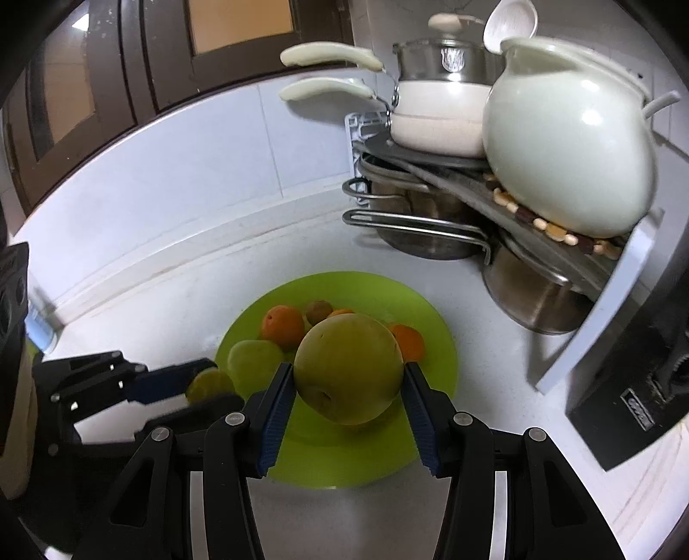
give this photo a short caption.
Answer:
A black gripper holds a round yellowish fruit above a green plate on a kitchen counter.
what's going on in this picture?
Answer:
a robot-style gripper is holding a round fruit over a green plate with other fruit on it, with pots and pans stacked on a rack behind.
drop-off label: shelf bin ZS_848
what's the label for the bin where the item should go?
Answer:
it should go in shelf bin ZS_848.
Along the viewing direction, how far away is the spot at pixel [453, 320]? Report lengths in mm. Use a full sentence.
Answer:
In camera coordinates, the spot at pixel [453, 320] has a depth of 260 mm.
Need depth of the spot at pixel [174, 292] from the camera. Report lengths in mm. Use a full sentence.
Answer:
The spot at pixel [174, 292] sits 346 mm from the camera.
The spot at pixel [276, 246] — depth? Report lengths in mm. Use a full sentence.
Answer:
In camera coordinates, the spot at pixel [276, 246] has a depth of 395 mm.
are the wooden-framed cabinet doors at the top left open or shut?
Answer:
shut
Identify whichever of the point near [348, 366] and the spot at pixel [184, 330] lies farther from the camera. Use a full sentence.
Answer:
Between the point near [348, 366] and the spot at pixel [184, 330], the one lying at greater depth is the spot at pixel [184, 330].
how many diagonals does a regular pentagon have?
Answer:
a regular pentagon has five diagonals.
